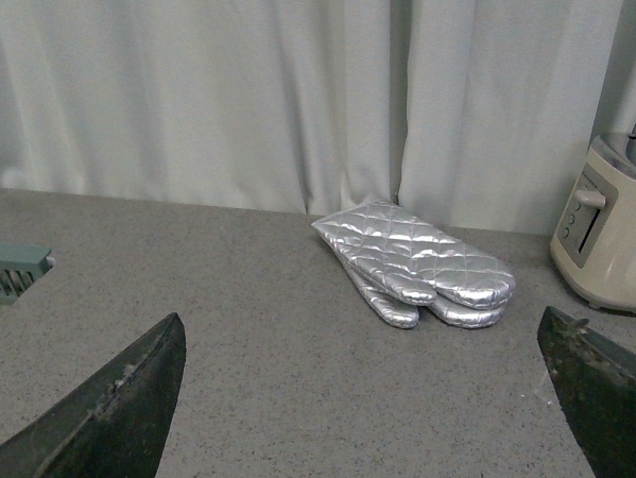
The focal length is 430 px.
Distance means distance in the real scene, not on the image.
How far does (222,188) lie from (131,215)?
0.158 m

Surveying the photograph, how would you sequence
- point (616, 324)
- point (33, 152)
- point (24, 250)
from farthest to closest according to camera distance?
point (33, 152) > point (24, 250) > point (616, 324)

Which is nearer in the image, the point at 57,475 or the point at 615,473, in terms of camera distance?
the point at 57,475

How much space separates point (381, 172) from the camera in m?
0.662

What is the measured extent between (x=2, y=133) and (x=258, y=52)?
1.597ft

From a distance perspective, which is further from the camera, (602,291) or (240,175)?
(240,175)

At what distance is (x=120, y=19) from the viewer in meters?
0.604

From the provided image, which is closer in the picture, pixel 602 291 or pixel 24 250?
pixel 602 291

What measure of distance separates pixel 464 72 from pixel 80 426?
0.609 meters

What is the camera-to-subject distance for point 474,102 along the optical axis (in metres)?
0.597

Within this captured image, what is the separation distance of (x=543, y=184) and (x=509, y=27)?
0.761 ft

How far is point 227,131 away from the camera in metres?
0.667

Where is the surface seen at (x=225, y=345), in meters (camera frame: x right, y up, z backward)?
(-0.103, -0.119, -0.470)

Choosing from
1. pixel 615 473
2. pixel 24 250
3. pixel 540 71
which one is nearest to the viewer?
pixel 615 473

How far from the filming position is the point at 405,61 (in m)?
0.591

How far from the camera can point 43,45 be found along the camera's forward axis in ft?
2.035

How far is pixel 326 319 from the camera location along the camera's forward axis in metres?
0.510

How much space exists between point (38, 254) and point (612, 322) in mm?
768

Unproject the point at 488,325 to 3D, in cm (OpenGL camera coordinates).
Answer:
(20.4, -10.3, -50.2)

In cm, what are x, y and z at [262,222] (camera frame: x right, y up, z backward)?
(-9.1, 2.7, -69.9)

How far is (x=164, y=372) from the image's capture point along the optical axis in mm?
85

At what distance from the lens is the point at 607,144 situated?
1.677ft

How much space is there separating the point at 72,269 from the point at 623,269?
70.2cm
